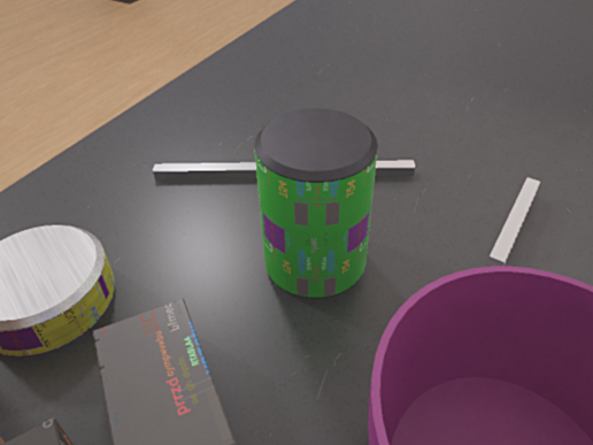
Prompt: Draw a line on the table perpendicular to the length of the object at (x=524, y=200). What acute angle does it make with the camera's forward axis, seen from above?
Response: 56°.

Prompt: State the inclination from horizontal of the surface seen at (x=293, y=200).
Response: 90°.

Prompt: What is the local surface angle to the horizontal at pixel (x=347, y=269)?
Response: 90°.

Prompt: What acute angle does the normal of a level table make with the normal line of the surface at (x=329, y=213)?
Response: 90°.

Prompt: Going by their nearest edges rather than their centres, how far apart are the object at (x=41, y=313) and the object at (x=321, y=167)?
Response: 10.3 centimeters.

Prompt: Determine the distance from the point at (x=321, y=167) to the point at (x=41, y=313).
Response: 18.3 centimeters.

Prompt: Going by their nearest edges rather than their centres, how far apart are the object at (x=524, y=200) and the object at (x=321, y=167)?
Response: 8.7 centimeters.

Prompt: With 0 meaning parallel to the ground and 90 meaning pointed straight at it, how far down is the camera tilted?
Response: 44°.

